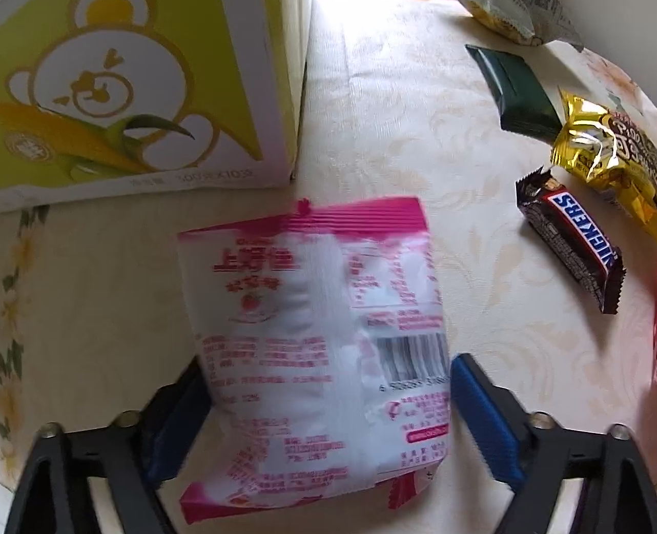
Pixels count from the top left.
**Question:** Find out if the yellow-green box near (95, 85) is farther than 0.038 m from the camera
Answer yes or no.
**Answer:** yes

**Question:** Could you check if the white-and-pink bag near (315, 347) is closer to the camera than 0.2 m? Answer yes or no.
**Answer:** yes

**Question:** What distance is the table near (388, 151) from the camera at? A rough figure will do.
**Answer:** 0.15 m

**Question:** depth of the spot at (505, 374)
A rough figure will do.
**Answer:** 0.11 m

